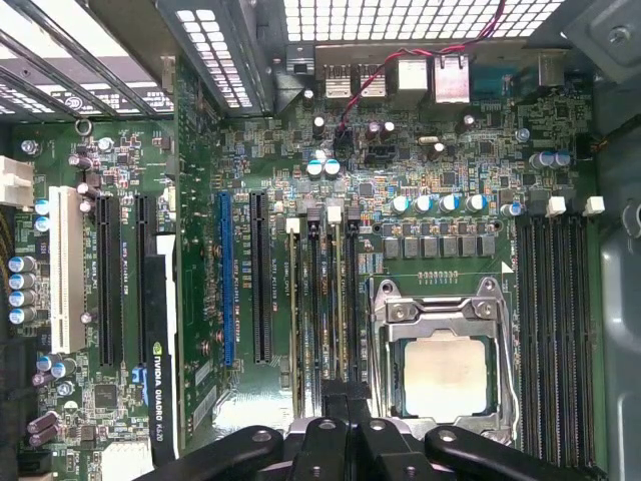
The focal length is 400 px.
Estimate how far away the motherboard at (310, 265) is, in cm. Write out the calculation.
Real size ~ 31.2 cm
Edges: (25, 274), (597, 257)
Size in the image = sqrt((597 - 25)**2 + (274 - 257)**2) = 572 px
Depth = focal length * real size / size in the image = 400 * 31.2 / 572 = 21.8 cm
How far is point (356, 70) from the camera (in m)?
0.203
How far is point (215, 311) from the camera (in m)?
0.188
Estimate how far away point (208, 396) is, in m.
0.174
